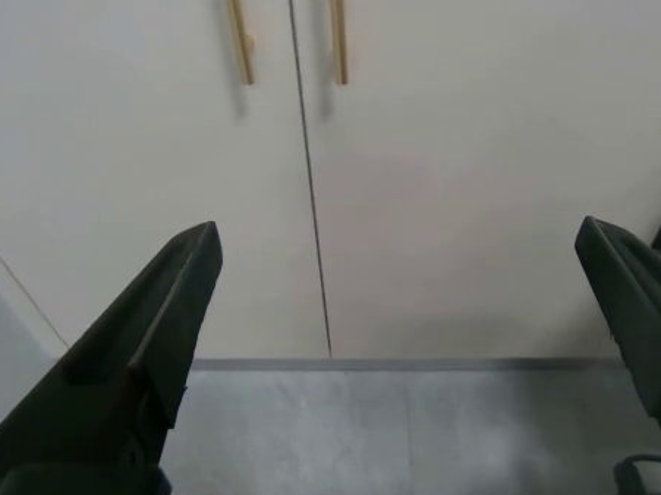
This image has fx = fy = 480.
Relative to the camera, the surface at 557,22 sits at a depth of 38.9 cm.
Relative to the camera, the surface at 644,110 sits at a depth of 44.0 cm.
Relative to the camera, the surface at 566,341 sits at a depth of 69.6 cm.
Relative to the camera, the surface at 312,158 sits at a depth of 49.2 cm.
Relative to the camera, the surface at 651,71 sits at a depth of 41.3 cm.
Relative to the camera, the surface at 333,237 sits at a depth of 56.7 cm.
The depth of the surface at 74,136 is 48.5 cm.
